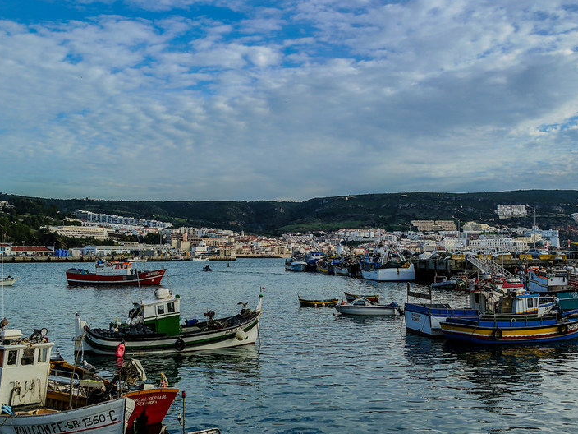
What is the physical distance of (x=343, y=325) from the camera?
118 ft

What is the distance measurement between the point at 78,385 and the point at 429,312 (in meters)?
20.8

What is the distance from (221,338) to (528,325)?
16391mm

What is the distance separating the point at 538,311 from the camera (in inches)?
1137

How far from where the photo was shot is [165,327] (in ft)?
82.3

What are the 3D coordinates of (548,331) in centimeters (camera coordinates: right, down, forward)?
(1419, 626, 2780)

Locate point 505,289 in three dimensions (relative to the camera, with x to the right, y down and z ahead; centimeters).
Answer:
(1223, 411, 2883)

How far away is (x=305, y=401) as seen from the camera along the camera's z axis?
17.5m

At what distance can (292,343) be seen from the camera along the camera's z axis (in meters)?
28.7

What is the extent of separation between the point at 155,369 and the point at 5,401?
9928mm

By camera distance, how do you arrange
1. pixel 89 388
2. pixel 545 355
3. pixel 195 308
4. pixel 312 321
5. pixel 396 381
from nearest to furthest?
pixel 89 388 < pixel 396 381 < pixel 545 355 < pixel 312 321 < pixel 195 308

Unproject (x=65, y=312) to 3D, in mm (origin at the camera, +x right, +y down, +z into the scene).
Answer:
(-18129, 7767, 41746)

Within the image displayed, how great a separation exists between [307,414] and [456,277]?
55578 millimetres

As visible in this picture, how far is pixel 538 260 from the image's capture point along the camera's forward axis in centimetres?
7459

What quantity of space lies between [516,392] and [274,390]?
352 inches

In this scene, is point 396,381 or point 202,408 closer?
point 202,408

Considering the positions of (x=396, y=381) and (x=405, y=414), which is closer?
(x=405, y=414)

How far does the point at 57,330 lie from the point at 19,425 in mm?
22807

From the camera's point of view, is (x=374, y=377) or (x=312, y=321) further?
(x=312, y=321)

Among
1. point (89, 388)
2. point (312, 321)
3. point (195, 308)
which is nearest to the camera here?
point (89, 388)

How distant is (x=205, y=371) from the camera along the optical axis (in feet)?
72.3

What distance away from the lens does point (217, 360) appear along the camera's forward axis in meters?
24.3

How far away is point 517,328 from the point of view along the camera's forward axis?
2709 cm
